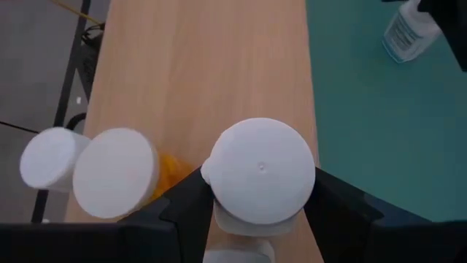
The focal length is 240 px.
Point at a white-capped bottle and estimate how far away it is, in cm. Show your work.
Position in the image: (47, 158)
Edge pixels: (39, 189), (63, 128)
Size in the image = sqrt((63 - 39)^2 + (189 - 128)^2) = 66 px
Actual size: about 3.3 cm
Depth = focal length * actual size / size in the image = 240 * 3.3 / 66 = 12.0 cm
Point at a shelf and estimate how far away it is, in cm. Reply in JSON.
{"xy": [204, 66], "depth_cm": 20.2}
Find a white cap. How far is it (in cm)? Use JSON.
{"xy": [115, 173], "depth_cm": 11.3}
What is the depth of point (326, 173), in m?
0.092
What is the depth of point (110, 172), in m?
0.114
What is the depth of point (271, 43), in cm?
19.5
